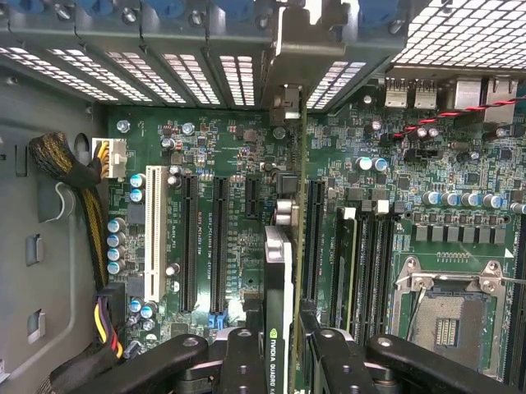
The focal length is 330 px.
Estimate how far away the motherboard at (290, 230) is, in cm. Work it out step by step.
Real size ≈ 27.2 cm
Endpoints: (110, 219), (519, 244)
Size in pixels = sqrt((519 - 110)^2 + (244 - 219)^2) = 410 px
Distance = focal length * real size / size in pixels = 330 * 27.2 / 410 = 21.9 cm
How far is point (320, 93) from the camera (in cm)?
15.9
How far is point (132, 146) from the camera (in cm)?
20.9
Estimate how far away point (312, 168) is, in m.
0.211
